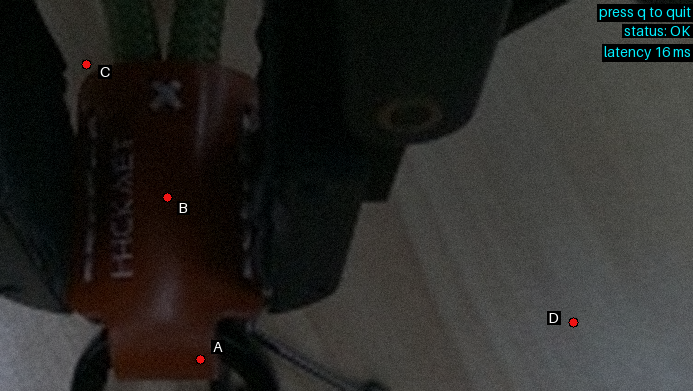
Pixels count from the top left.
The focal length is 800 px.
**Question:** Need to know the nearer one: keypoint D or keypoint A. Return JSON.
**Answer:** {"result": "keypoint A"}

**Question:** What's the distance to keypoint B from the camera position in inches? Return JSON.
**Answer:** {"result_in": 3.3}

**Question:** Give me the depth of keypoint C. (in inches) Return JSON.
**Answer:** {"result_in": 4.8}

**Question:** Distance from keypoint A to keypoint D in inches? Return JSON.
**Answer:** {"result_in": 2.6}

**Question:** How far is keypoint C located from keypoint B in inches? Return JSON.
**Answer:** {"result_in": 1.9}

